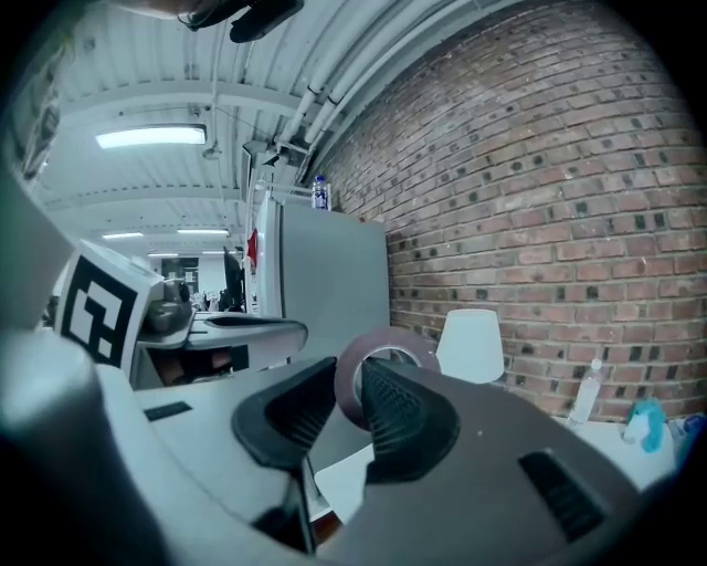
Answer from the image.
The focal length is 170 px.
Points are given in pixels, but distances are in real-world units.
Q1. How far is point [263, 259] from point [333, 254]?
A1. ~25cm

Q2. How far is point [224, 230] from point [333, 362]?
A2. ~406cm

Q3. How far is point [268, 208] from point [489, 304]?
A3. ~80cm

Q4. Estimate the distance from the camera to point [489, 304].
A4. ~47cm

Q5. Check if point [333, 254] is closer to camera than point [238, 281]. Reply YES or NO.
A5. YES

